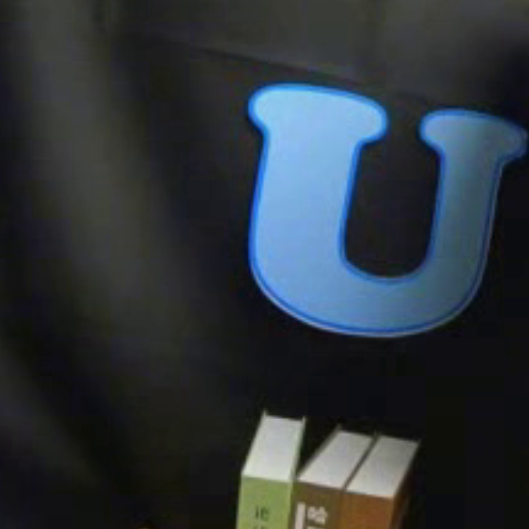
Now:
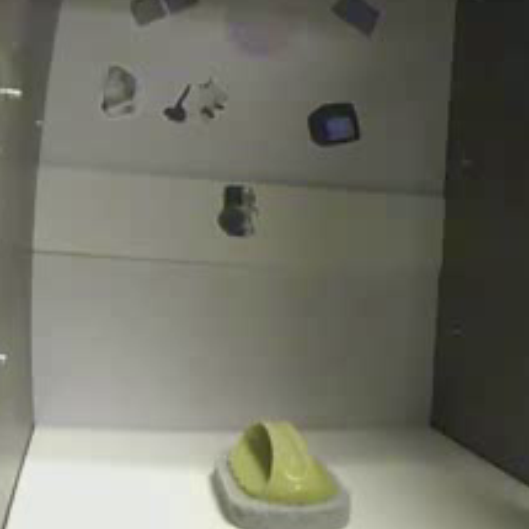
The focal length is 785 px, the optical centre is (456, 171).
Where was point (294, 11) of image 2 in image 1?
out of view
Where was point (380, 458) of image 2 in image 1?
out of view
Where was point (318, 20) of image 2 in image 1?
out of view
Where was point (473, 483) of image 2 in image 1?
out of view
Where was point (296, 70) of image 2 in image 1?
out of view
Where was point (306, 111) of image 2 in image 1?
out of view
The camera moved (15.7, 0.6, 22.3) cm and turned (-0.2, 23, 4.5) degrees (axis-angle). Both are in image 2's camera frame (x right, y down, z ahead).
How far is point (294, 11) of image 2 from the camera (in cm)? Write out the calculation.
In image 1: out of view, so can't triangulate
Estimated depth ~ 68.6 cm
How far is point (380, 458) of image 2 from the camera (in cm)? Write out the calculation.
In image 1: out of view, so can't triangulate
Estimated depth ~ 58.8 cm
